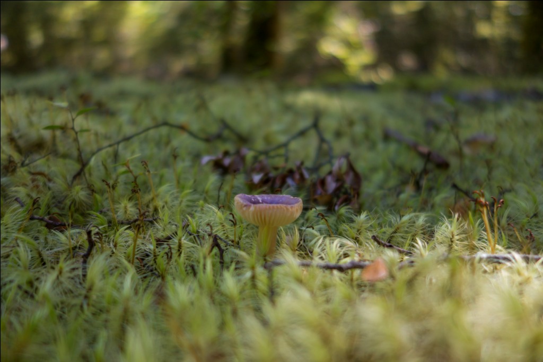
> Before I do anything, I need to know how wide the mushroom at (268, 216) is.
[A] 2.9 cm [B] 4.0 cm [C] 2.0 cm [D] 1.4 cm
[B]
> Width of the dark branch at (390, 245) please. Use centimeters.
0.3 cm
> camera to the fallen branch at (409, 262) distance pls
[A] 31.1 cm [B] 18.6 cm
[A]
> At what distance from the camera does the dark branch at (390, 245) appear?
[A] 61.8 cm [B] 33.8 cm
[B]
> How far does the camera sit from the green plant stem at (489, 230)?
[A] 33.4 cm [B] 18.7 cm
[A]
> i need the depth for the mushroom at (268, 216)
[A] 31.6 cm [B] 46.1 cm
[A]
